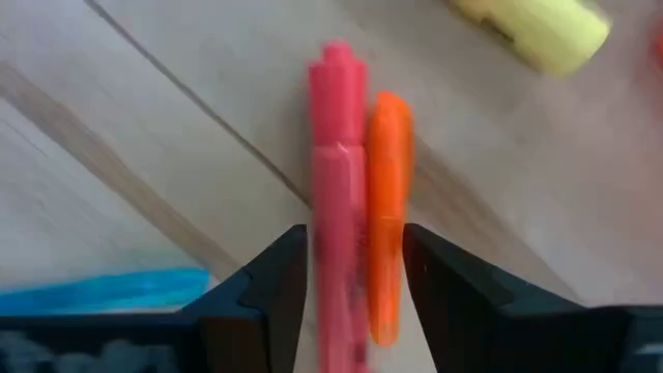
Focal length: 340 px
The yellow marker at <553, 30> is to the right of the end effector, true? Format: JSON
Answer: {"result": true}
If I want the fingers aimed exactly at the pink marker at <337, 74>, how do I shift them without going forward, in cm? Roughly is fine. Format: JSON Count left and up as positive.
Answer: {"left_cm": 1, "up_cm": 5}
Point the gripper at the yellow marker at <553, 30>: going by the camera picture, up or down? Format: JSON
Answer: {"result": "up"}
